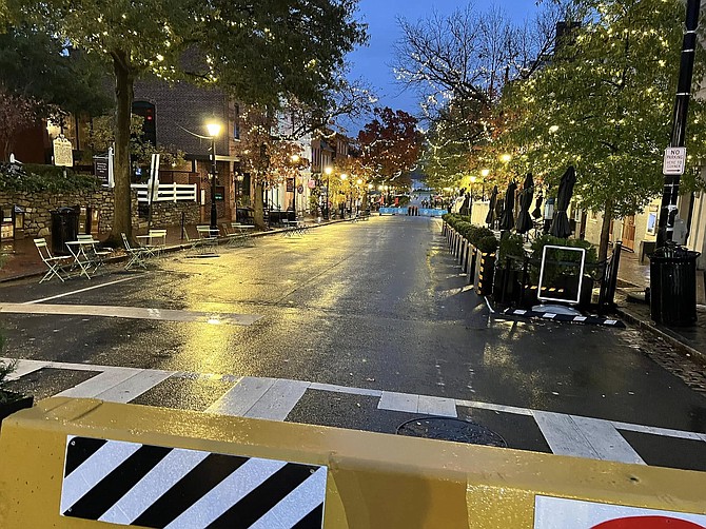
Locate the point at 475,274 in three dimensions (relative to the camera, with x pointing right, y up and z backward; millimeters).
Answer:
(2861, -233, -11922)

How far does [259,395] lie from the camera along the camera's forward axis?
507cm

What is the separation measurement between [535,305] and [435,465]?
879 centimetres

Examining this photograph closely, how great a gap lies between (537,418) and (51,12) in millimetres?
16321

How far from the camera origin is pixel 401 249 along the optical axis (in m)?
21.7

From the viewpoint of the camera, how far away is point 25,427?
184 cm

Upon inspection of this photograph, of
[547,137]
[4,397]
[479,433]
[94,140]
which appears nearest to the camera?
[4,397]

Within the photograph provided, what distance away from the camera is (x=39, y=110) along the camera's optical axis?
26.8 metres

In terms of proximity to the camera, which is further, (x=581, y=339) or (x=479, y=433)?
(x=581, y=339)

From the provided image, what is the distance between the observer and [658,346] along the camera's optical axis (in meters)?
7.58

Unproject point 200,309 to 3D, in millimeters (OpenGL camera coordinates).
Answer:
(-2635, -775, -8852)

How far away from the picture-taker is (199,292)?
10414mm

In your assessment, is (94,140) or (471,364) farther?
(94,140)

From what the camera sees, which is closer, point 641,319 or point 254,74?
point 641,319

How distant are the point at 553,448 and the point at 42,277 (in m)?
11.4

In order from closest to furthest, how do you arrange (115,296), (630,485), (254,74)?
(630,485) → (115,296) → (254,74)

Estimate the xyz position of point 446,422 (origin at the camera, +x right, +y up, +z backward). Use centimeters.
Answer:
(84, -141, -459)

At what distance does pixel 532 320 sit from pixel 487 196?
31.2 metres

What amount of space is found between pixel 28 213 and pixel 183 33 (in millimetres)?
9380

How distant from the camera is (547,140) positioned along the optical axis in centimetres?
1180

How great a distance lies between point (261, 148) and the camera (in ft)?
96.1

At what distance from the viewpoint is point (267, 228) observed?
29469 mm

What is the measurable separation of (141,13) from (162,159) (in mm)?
20236
